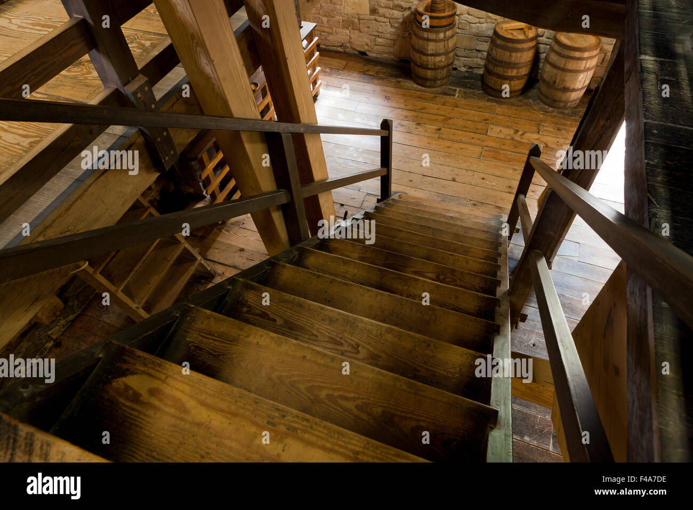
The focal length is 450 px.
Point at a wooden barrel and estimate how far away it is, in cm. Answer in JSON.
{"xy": [568, 69], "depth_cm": 402.5}
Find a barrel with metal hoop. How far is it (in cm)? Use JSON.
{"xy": [509, 59], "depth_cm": 423.5}
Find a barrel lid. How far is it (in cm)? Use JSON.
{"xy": [577, 41], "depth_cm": 389.6}
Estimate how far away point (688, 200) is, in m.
1.14
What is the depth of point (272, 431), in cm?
120.7
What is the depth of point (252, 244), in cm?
351.7
